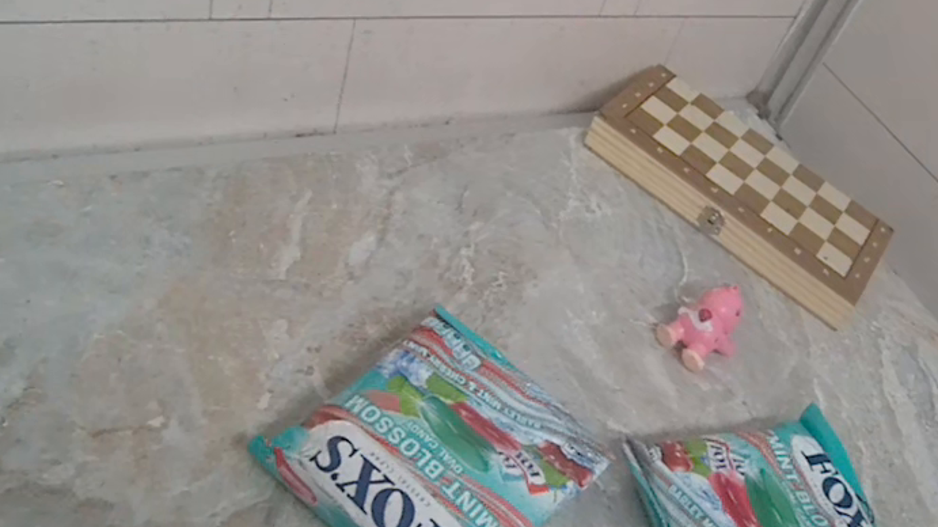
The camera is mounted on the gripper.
the wooden board tip-to-tip length (centimeters): 24.4
camera-to-toy @ (697, 333) distance (centimeters): 61.3
